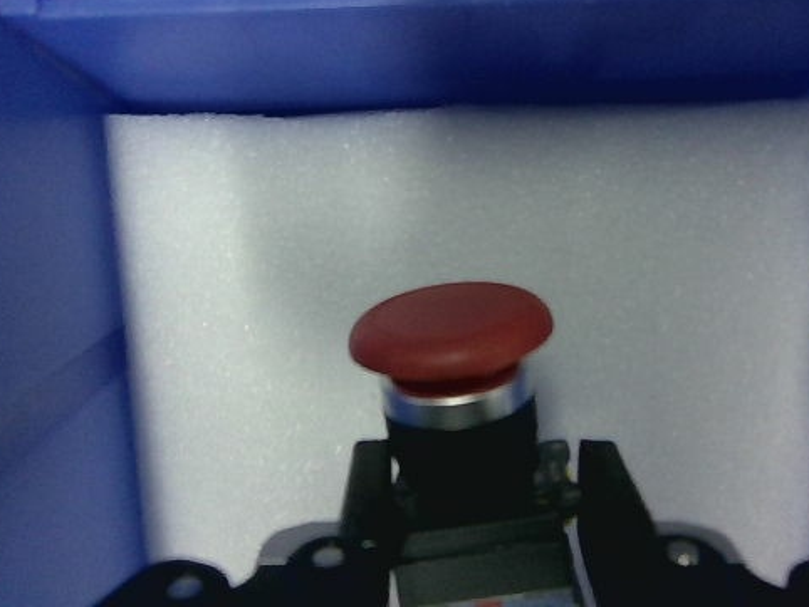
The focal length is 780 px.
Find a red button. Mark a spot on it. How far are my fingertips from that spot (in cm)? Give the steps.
Where the fingertips would meet: pixel (496, 486), depth ≈ 16.0 cm
Red button: pixel (452, 339), depth ≈ 14.8 cm
Ahead = object depth − fingertip depth = 14.8 − 16.0 = -1.2 cm
Right of the fingertips ≈ -0.9 cm
Down from the fingertips ≈ -3.2 cm
Total distance = √(ahead² + right² + down²) = √((-1.2)² + (-0.9)² + (-3.2)²) = 3.5 cm
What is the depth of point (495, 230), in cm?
18.5
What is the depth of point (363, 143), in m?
0.182
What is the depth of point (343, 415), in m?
0.194
